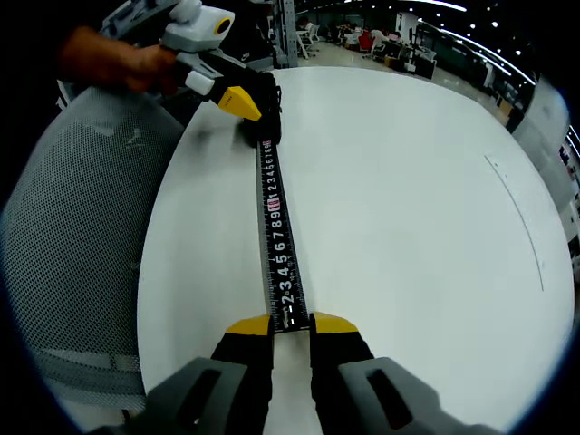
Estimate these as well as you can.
### What's the grasp width for the black tape measure at pixel (288, 312)?
Around 2.3 cm, I'd say.

### Say the depth of the black tape measure at pixel (288, 312).
The black tape measure at pixel (288, 312) sits about 11.4 cm away.

